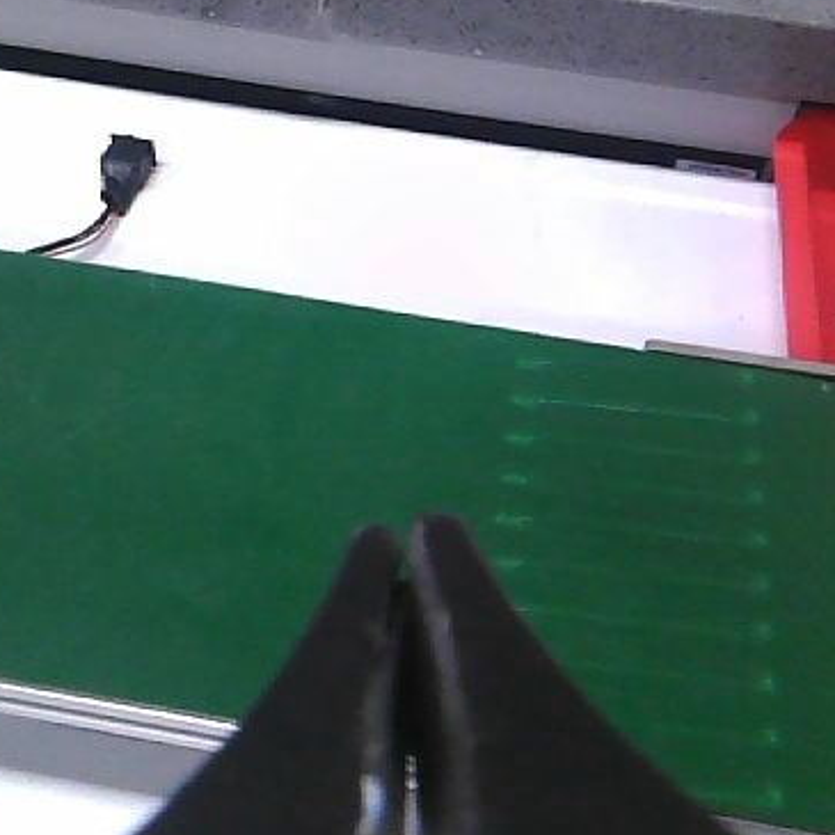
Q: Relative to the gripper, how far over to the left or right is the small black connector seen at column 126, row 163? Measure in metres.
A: left 0.131 m
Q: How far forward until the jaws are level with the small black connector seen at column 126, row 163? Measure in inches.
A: 16.1 in
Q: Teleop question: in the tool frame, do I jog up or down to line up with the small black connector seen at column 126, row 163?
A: down
